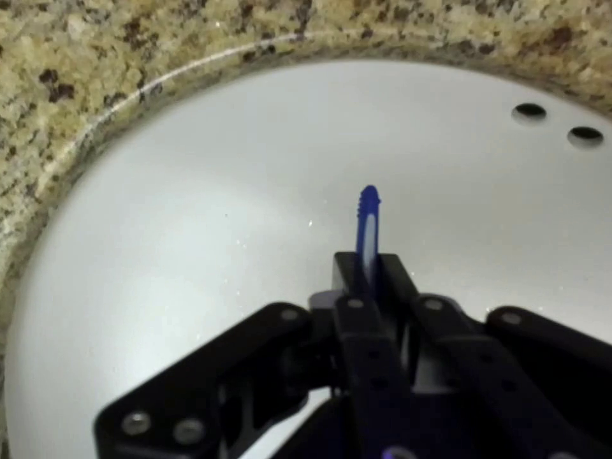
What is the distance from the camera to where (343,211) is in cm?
23.2

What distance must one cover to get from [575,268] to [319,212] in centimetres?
12.2

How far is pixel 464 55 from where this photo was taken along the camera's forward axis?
0.745 feet

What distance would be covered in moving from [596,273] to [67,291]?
25.2cm

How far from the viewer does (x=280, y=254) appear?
0.231 metres

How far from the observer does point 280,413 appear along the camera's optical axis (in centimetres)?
11.8

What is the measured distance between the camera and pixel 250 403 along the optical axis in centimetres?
10.4

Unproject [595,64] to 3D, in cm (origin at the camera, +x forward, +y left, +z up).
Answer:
(22.0, -13.2, 7.6)

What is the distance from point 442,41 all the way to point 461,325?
158 millimetres

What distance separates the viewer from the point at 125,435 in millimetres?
79

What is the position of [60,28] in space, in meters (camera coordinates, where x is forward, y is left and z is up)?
(0.231, 0.123, 0.101)

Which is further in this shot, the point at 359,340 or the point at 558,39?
the point at 558,39

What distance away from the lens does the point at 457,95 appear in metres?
0.229

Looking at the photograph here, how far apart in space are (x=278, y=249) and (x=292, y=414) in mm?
117

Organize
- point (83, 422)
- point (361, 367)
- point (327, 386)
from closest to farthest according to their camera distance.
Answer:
point (361, 367)
point (327, 386)
point (83, 422)

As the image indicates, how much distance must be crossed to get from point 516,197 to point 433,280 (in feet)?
0.184

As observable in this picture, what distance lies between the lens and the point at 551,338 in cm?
11.5

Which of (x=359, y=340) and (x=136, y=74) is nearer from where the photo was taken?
(x=359, y=340)

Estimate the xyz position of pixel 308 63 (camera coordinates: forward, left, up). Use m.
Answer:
(0.229, -0.001, 0.081)

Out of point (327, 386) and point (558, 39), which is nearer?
point (327, 386)

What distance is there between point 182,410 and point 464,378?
55mm

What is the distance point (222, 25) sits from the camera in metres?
0.228

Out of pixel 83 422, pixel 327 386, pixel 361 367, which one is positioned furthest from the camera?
pixel 83 422
